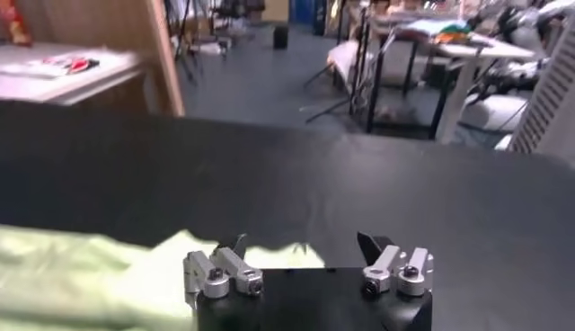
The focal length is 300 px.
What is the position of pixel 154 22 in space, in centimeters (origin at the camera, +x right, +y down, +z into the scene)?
(-45.1, -49.5, 98.0)

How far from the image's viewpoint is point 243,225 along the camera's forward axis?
0.37 m

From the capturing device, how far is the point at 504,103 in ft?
7.39

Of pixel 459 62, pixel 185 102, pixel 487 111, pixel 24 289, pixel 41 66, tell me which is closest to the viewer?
pixel 24 289

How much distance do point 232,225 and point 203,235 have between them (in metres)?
0.04

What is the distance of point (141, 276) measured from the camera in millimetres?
275

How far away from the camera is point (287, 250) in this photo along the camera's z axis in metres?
0.34

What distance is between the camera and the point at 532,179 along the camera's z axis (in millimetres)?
462

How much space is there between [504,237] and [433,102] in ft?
9.84

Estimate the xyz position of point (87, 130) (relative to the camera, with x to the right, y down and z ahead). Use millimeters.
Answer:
(-399, -79, 581)

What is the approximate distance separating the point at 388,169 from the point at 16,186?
22.30 inches

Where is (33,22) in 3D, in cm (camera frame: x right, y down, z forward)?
(-120.3, -69.8, 138.5)

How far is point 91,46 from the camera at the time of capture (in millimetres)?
1414

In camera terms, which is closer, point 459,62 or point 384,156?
point 384,156

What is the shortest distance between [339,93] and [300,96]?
0.45 meters

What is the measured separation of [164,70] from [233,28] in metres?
5.88

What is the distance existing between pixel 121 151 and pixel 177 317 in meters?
0.37

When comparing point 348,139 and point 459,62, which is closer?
point 348,139

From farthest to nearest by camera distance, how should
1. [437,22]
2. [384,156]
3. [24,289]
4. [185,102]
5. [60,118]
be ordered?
[185,102]
[437,22]
[60,118]
[384,156]
[24,289]

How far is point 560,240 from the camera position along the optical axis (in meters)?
0.36

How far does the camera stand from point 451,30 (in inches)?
58.21

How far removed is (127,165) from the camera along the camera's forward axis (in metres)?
0.48

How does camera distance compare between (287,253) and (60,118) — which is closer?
(287,253)
